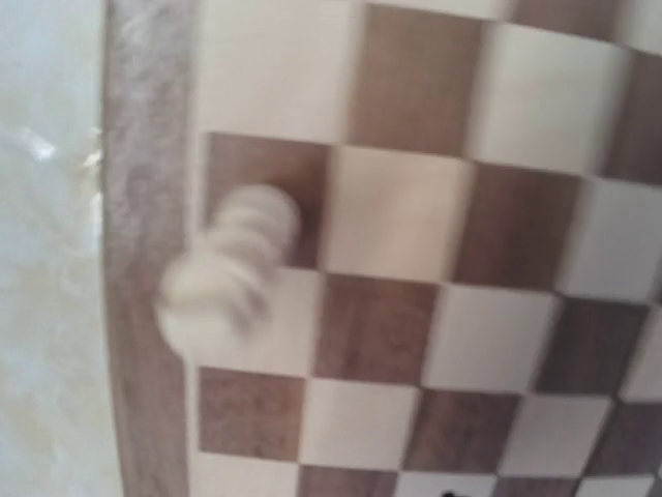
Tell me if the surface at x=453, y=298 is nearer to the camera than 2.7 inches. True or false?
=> false
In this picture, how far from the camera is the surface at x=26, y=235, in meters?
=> about 0.150 meters
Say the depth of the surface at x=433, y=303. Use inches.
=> about 5.0 inches
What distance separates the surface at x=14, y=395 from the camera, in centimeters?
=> about 17.2 centimeters
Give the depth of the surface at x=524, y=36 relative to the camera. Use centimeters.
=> about 10.3 centimeters
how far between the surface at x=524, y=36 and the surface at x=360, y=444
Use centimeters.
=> about 11.3 centimeters
